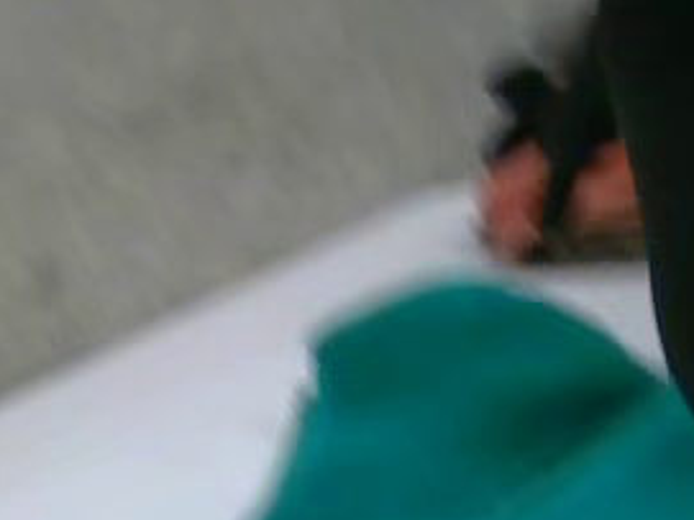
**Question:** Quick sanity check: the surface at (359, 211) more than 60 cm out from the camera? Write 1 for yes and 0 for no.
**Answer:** 1

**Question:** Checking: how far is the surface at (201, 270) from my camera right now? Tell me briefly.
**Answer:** 83.6 cm.

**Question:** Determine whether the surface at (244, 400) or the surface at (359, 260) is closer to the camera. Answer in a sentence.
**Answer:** Pretty sure it's the surface at (244, 400).

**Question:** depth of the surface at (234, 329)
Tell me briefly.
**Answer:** Depth: 72.3 cm.

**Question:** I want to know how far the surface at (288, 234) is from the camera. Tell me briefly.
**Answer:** Around 90.2 cm.

